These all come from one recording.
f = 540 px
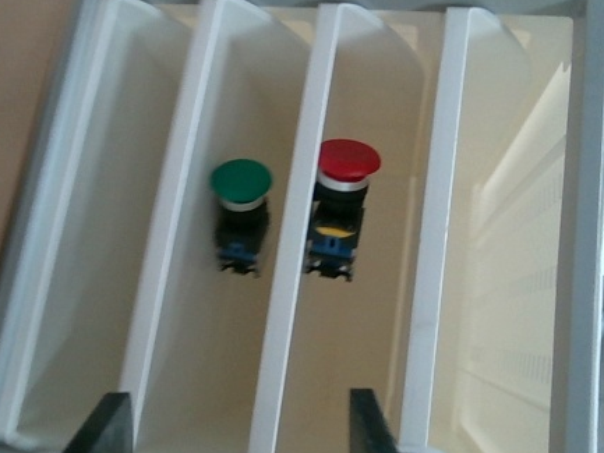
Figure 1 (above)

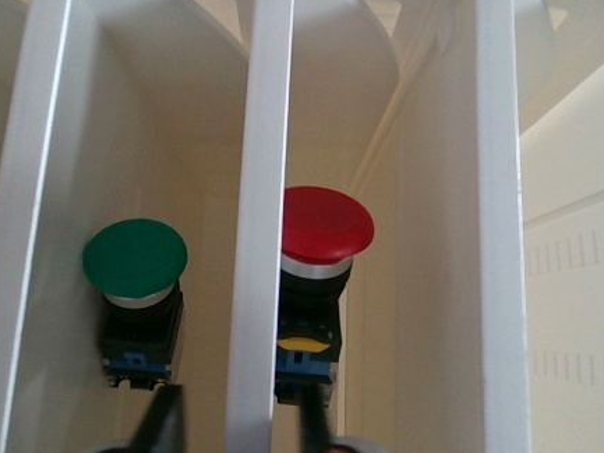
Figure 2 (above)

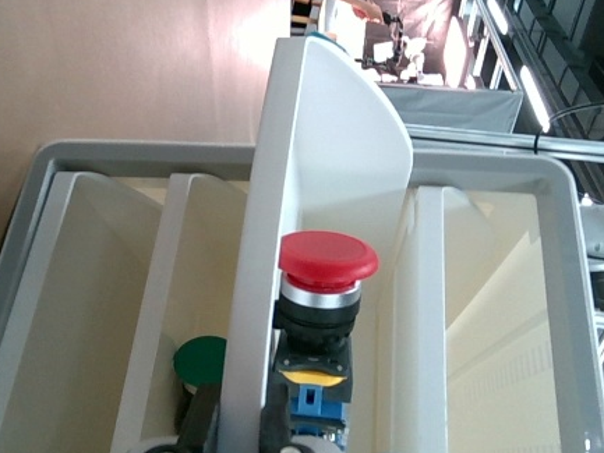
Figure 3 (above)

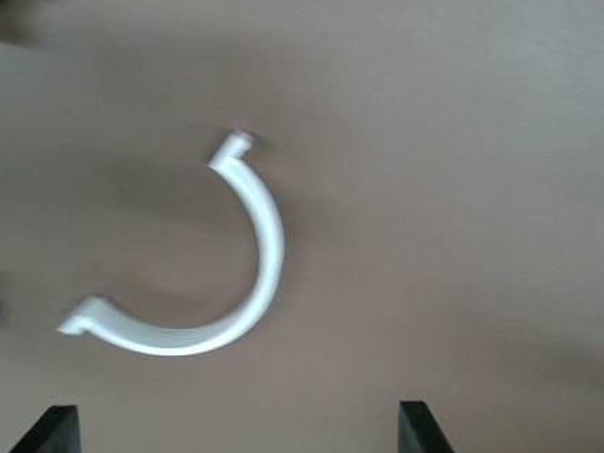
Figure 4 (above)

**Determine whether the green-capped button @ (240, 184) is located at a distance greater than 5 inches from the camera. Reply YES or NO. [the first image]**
YES

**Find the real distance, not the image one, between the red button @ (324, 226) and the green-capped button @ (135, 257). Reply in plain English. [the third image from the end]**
About 2.9 inches apart.

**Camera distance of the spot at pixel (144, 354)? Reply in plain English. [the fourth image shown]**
Maybe 16.3 inches.

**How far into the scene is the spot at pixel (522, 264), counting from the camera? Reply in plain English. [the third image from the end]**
It's about 5.8 inches away.

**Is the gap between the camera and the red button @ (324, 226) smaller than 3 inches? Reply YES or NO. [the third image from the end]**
NO

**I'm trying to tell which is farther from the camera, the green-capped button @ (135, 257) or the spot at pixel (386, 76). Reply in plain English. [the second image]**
The spot at pixel (386, 76) is deeper.

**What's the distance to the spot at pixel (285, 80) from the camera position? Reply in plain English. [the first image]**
I'd estimate 14.4 inches.

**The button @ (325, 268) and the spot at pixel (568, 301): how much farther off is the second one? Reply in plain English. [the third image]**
Looks like 2.6 inches.

